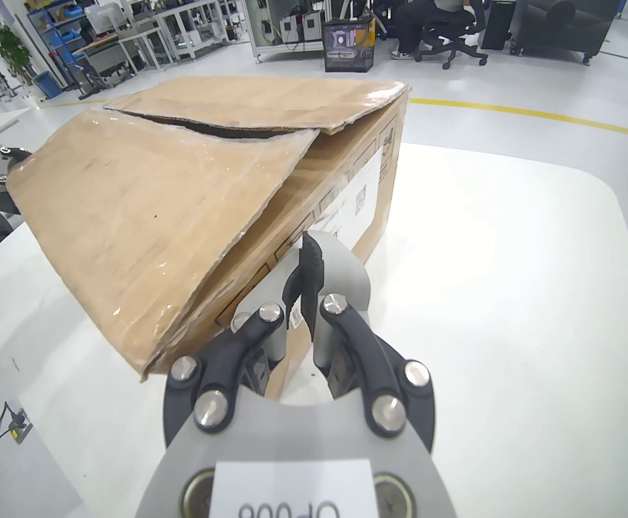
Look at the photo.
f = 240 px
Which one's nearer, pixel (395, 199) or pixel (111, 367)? pixel (111, 367)
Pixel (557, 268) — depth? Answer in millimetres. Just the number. 228
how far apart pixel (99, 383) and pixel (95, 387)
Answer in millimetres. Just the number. 6
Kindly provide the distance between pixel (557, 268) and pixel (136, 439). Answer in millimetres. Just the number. 449
